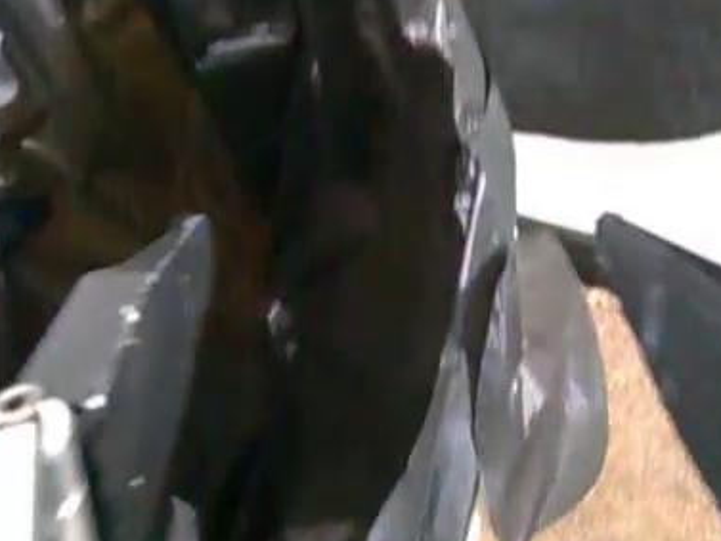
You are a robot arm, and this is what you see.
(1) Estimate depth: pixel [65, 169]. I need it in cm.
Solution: 27.7 cm.
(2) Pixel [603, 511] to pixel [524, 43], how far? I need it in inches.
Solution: 11.9 in.
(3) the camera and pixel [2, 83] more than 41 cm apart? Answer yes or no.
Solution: No.
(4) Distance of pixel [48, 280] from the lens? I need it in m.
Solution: 0.288 m.
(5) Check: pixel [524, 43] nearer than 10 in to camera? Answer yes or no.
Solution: No.
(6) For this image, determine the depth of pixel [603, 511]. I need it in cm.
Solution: 52.4 cm.
